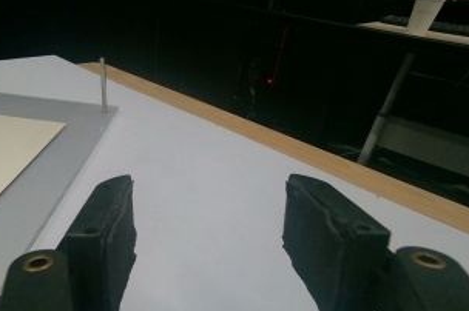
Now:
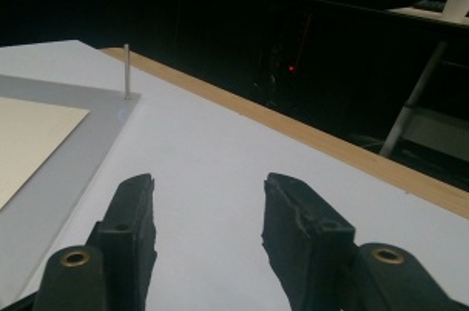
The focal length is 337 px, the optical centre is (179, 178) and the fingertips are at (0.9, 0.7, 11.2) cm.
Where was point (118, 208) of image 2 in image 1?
[88, 211]
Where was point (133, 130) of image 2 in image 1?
[110, 141]
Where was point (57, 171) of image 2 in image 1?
[32, 184]
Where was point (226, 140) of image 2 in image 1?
[203, 150]
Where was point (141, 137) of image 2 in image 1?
[118, 149]
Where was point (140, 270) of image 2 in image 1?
[110, 273]
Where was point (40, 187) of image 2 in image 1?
[14, 200]
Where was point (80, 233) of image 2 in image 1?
[55, 244]
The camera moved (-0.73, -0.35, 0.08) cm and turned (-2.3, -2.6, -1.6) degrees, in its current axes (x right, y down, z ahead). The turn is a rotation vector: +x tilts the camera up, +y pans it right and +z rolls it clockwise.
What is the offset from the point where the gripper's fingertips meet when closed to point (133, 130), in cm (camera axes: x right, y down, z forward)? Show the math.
Same point in image 1: (110, 141)
Lens distortion: small
Corrected for the turn = (110, 141) rotated by (2.3, 2.6, 1.6) degrees = (127, 126)
Parallax in x = 127 - 133 = -6 px, too small to triangulate
Depth ~ 36.0 cm
Right of the camera = (x - centre x) * depth / focal length = (133 - 179) * 36.0 / 337 = -4.9 cm
Down from the camera = (y - centre y) * depth / focal length = (130 - 178) * 36.0 / 337 = -5.1 cm
From the fingertips = (right, down, depth) - fingertips = (-4.9, -5.1, 36.0) - (0.9, 0.7, 11.2) = (-5.8, -5.8, 24.8) cm
Between the fingers? no
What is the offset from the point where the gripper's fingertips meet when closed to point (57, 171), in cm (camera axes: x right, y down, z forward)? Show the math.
Same point in image 1: (32, 184)
Lens distortion: small
Corrected for the turn = (32, 184) rotated by (2.3, 2.6, 1.6) degrees = (50, 167)
Parallax in x = 50 - 57 = -7 px, too small to triangulate
Depth ~ 28.1 cm
Right of the camera = (x - centre x) * depth / focal length = (57 - 179) * 28.1 / 337 = -10.2 cm
Down from the camera = (y - centre y) * depth / focal length = (171 - 178) * 28.1 / 337 = -0.6 cm
From the fingertips = (right, down, depth) - fingertips = (-10.2, -0.6, 28.1) - (0.9, 0.7, 11.2) = (-11.1, -1.3, 16.9) cm
Between the fingers? no
